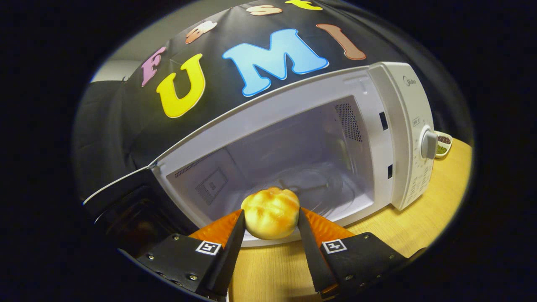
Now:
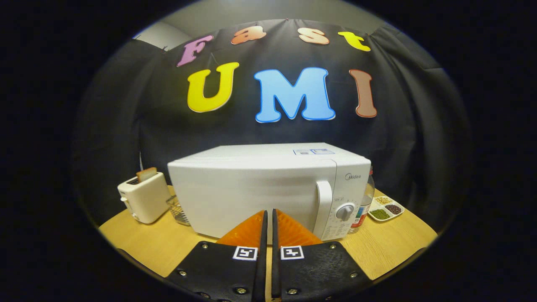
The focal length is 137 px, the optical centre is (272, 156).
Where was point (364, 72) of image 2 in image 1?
[330, 24]
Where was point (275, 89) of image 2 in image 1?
[251, 59]
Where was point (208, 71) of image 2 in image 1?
[173, 74]
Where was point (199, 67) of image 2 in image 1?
[163, 76]
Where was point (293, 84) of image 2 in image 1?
[267, 48]
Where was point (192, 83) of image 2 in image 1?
[162, 92]
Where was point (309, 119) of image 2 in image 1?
[303, 73]
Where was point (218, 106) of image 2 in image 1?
[197, 99]
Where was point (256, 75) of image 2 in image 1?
[225, 55]
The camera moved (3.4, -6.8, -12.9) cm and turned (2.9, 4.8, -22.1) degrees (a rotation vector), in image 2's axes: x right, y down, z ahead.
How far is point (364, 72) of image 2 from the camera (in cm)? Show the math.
In image 1: (330, 24)
Lens distortion: too large to triangulate
Depth by eye ≈ 46.4 cm
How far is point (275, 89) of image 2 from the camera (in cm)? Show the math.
In image 1: (251, 59)
Lens distortion: too large to triangulate
Depth by eye ≈ 53.0 cm
